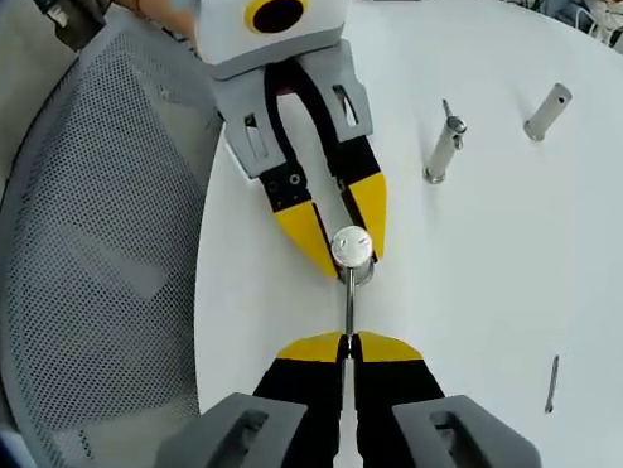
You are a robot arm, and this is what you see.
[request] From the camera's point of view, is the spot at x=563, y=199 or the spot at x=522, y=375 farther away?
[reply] spot at x=563, y=199
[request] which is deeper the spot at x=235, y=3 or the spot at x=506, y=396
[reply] spot at x=506, y=396
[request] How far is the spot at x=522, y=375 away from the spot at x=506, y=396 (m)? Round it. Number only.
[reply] 0.02
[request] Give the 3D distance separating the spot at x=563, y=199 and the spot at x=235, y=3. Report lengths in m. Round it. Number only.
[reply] 0.28
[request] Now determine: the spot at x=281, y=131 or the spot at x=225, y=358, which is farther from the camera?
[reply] spot at x=225, y=358
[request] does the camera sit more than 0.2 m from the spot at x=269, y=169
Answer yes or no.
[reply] no
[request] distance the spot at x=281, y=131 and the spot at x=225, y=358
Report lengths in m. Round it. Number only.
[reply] 0.16
